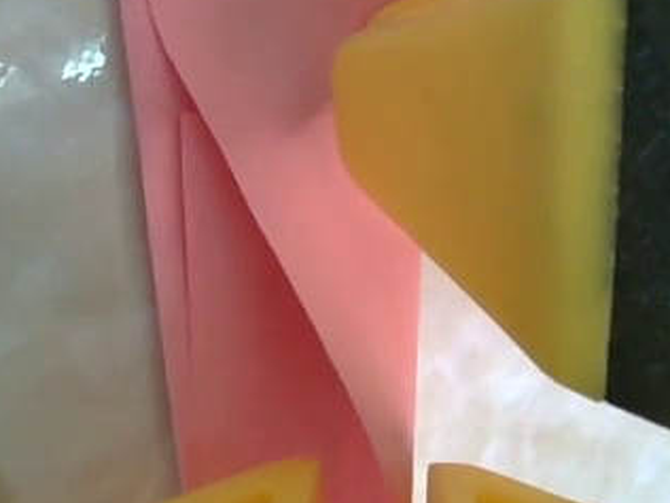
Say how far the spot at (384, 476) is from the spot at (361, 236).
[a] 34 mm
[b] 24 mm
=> a
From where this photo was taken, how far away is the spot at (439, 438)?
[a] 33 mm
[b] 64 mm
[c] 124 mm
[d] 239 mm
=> c
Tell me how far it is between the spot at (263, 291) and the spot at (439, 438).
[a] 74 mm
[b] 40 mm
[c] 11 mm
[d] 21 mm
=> b
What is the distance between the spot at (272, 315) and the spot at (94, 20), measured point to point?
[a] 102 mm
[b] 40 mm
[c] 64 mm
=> b
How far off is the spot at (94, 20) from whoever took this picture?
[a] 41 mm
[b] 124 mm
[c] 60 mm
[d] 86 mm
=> d
